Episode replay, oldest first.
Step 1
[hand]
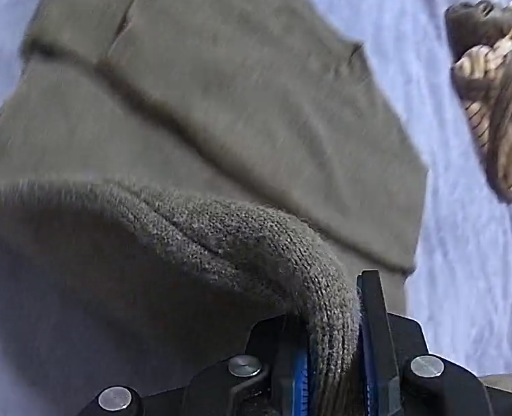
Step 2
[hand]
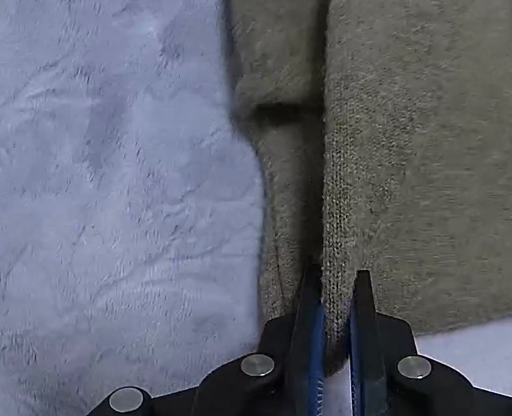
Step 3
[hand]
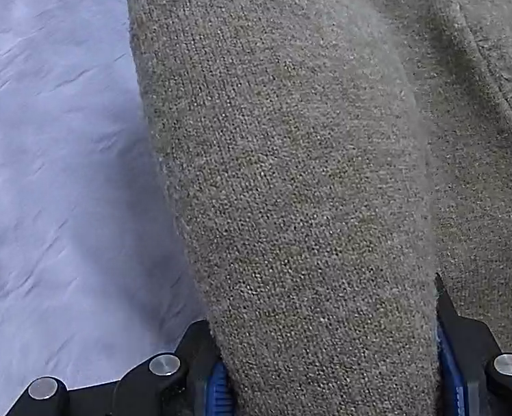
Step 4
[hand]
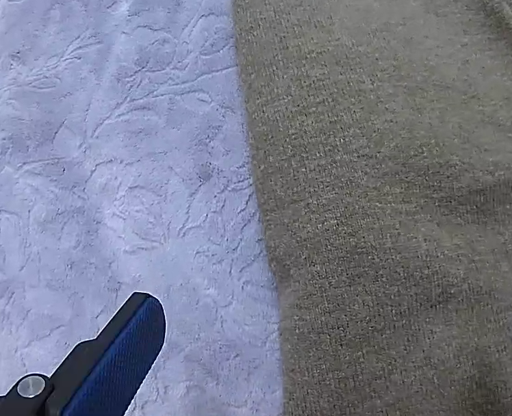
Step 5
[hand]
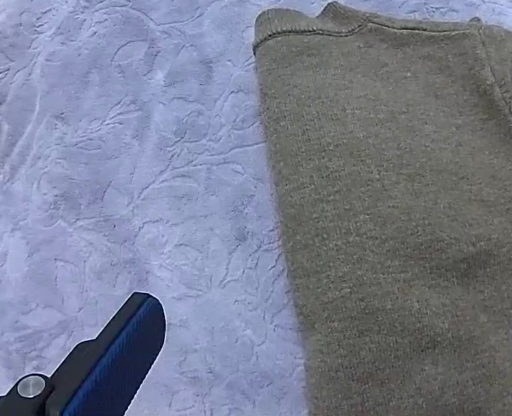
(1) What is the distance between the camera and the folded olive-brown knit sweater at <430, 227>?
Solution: 19.9 cm
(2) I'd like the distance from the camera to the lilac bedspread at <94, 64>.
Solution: 31.9 cm
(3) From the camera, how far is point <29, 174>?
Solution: 31.1 cm
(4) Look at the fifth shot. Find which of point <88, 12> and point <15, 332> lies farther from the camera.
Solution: point <88, 12>
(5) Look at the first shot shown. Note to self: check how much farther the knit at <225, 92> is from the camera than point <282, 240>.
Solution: 23.0 cm
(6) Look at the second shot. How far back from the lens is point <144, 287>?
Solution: 13.5 cm
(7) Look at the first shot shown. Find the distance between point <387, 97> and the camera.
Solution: 51.0 cm
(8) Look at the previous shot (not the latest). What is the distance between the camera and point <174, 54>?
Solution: 24.1 cm
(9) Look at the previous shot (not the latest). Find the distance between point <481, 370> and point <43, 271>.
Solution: 22.6 cm
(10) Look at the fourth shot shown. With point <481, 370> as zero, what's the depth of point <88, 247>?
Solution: 9.0 cm
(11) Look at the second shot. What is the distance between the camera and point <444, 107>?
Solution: 14.7 cm
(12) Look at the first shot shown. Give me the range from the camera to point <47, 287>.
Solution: 21.4 cm
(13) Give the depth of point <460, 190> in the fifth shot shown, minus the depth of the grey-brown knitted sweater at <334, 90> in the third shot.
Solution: 10.8 cm
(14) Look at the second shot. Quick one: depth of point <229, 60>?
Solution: 14.7 cm
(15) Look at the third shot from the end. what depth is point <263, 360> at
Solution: 8.1 cm
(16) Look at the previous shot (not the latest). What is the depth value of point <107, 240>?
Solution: 22.3 cm
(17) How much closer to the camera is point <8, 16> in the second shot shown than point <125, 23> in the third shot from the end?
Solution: 13.5 cm
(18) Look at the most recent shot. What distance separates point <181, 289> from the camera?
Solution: 26.7 cm
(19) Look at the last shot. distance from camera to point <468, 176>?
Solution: 21.1 cm
